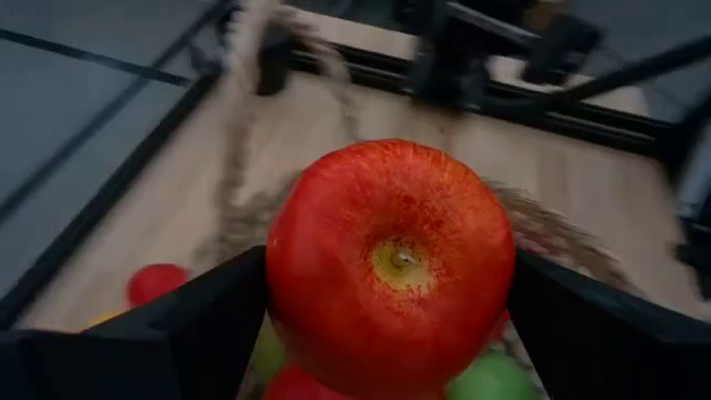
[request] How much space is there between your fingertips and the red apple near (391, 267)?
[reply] Something like 0.018 metres.
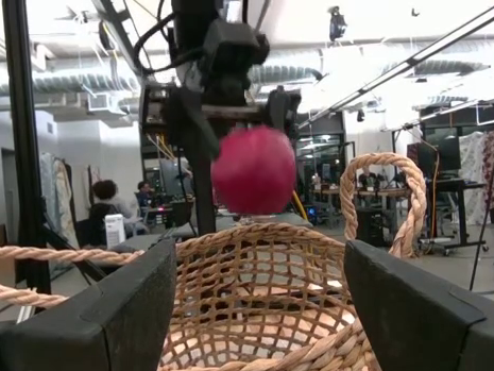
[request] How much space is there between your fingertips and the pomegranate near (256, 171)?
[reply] Something like 0.202 metres.
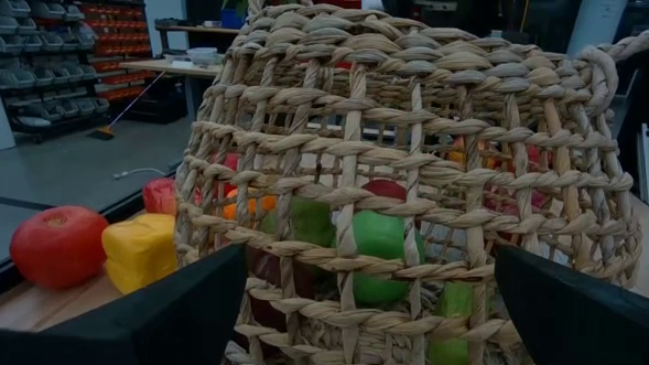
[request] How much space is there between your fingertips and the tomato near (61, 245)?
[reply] Something like 0.342 metres.
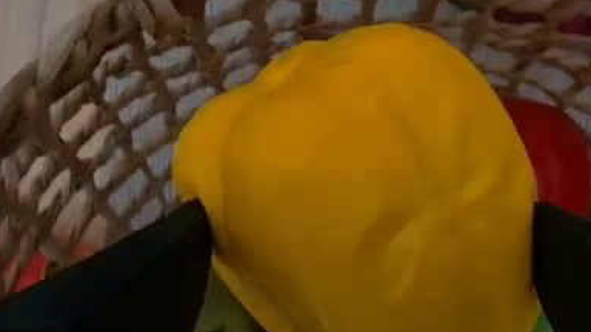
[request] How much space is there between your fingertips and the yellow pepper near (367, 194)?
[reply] Something like 0.027 metres.
